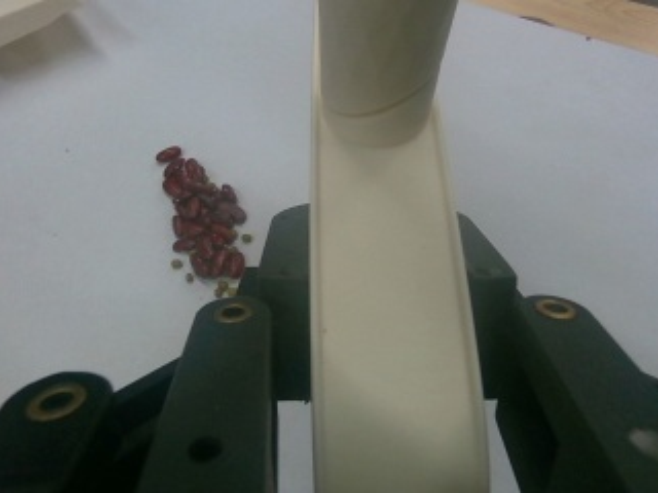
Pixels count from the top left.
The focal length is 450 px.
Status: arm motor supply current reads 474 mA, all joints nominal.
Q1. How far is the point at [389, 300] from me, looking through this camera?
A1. 2.9 inches

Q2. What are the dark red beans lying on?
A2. A white surface

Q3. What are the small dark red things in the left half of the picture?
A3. Red beans

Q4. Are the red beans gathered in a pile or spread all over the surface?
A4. Gathered in a pile

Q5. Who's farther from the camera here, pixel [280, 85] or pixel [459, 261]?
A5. pixel [280, 85]

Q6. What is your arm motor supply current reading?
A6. My arm motor supply current reads 474 mA.

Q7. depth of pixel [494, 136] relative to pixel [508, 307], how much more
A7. 7.4 inches

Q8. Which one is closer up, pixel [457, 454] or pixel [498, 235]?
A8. pixel [457, 454]

